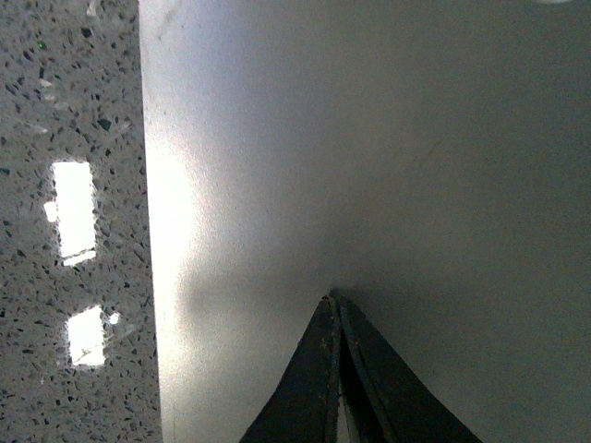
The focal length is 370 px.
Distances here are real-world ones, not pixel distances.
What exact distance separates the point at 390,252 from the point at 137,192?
75 millimetres

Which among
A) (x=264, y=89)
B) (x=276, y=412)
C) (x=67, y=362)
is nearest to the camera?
(x=276, y=412)

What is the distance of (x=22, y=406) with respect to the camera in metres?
0.118

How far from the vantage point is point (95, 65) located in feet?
0.335

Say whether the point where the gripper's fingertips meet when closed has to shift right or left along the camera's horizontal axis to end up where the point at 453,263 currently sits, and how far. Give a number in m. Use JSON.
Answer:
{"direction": "right", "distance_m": 0.037}

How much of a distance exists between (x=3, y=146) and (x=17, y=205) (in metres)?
0.017

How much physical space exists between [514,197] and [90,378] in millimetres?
141

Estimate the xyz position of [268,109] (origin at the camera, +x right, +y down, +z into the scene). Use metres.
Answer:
(-0.007, -0.030, 0.096)

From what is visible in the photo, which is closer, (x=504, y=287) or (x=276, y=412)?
(x=276, y=412)

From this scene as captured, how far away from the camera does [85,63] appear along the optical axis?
10.2 centimetres

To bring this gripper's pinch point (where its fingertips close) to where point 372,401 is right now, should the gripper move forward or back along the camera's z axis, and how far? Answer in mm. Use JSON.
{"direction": "back", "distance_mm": 34}

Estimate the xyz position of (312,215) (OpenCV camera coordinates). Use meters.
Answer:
(0.005, -0.003, 0.102)

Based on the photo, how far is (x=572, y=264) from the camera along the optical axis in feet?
0.353

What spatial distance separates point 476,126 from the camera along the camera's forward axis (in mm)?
99

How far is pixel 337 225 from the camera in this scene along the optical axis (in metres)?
0.102

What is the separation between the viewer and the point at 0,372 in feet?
0.382

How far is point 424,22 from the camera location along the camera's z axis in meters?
0.093

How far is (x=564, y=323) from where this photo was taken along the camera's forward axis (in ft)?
0.363

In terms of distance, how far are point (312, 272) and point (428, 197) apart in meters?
0.038

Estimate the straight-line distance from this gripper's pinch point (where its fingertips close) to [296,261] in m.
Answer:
0.015

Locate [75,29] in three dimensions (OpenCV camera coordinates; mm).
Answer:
(-61, -55, 101)

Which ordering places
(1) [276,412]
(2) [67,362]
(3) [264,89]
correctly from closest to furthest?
(1) [276,412] → (3) [264,89] → (2) [67,362]

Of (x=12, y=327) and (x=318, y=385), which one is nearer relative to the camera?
(x=318, y=385)

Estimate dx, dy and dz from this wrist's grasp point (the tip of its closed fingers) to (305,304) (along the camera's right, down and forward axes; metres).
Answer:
(-0.005, 0.000, 0.006)

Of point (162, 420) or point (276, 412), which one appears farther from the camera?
point (162, 420)

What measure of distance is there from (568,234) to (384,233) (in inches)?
2.14

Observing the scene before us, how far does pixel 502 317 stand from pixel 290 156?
79 millimetres
